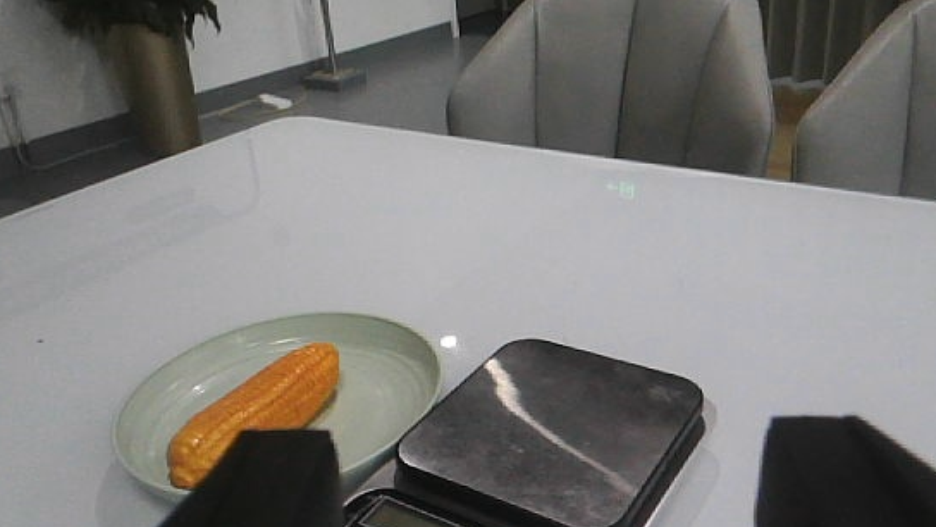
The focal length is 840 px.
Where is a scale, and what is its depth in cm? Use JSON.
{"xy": [510, 510], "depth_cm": 41.7}
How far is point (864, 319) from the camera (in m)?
0.63
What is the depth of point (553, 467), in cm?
43.8
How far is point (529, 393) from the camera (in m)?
0.50
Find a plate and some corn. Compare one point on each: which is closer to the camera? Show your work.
Plate: pixel (391, 372), depth ≈ 58.1 cm
Corn: pixel (284, 395), depth ≈ 51.1 cm
Depths: 51.1 < 58.1
Closer: corn
